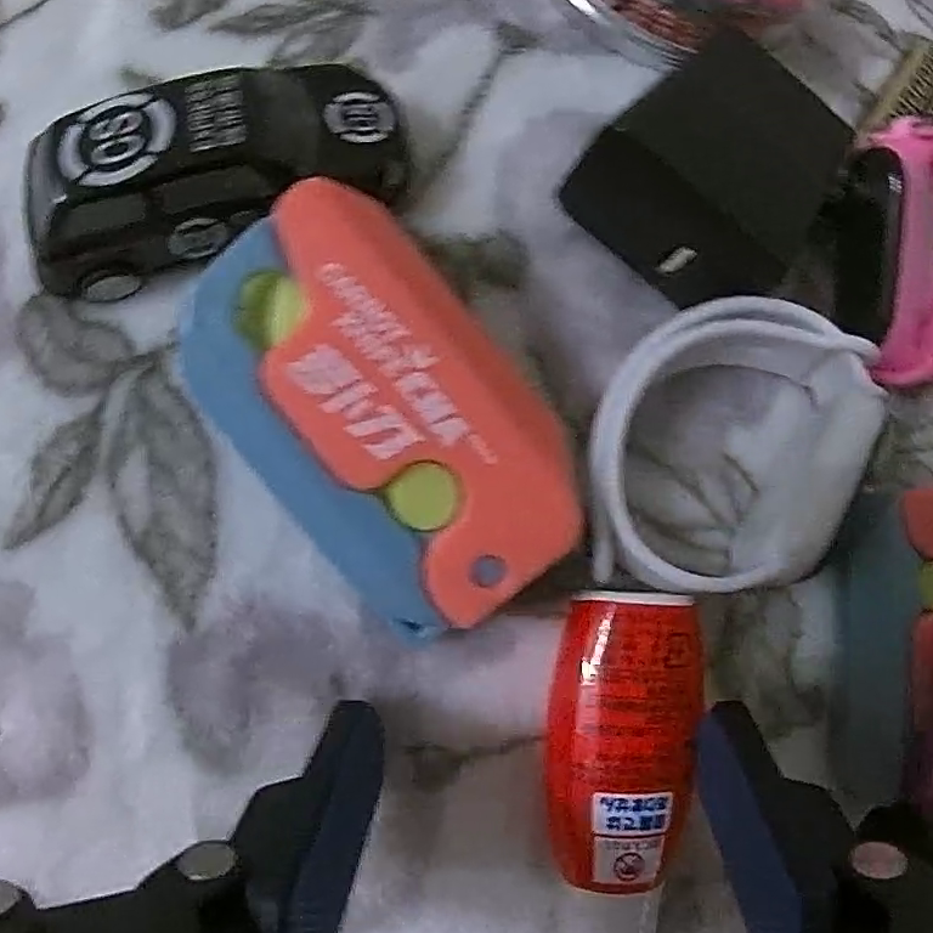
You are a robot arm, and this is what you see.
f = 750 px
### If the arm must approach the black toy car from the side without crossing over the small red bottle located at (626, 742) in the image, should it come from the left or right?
left

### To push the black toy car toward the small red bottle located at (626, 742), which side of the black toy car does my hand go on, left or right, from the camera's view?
left

